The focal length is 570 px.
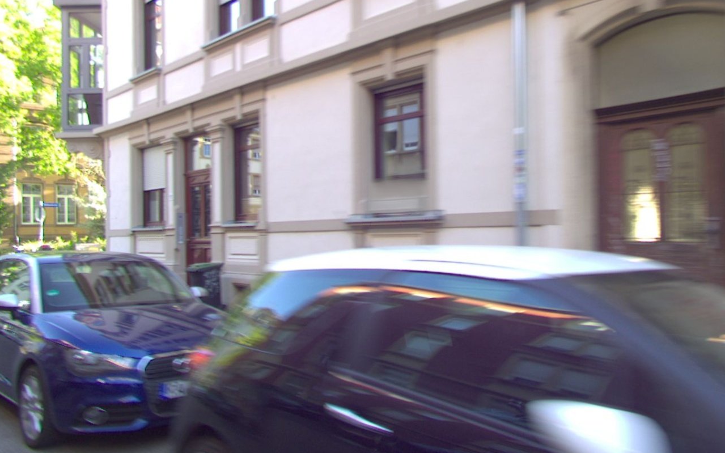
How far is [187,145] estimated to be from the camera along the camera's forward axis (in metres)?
11.8

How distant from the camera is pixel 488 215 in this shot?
21.2 ft

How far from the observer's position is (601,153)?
5671 mm

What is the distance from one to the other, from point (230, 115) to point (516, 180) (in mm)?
5943

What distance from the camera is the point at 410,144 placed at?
8.40m

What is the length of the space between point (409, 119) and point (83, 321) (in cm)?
492

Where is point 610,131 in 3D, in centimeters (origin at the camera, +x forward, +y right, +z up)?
(554, 251, 94)

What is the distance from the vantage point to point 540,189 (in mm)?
6019

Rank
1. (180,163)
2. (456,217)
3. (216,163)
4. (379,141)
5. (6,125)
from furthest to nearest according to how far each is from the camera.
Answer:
(6,125) → (180,163) → (216,163) → (379,141) → (456,217)

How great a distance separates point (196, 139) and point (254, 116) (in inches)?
83.3

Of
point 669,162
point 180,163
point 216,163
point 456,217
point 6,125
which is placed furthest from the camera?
point 6,125

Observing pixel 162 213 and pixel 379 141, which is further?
pixel 162 213

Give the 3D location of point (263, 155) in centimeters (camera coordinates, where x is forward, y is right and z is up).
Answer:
(960, -164, 115)

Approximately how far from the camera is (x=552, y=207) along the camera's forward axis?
588cm

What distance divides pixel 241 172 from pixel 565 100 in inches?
262

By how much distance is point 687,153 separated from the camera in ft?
16.9

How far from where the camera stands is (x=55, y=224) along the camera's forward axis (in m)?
44.6

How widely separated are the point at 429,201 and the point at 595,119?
252cm

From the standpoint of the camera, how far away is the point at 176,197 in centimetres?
1191

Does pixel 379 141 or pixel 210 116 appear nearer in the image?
pixel 379 141

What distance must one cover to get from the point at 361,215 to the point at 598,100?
3.49 meters

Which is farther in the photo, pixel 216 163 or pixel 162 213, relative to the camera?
pixel 162 213

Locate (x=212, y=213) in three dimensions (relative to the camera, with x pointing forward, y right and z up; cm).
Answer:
(1198, -309, 27)
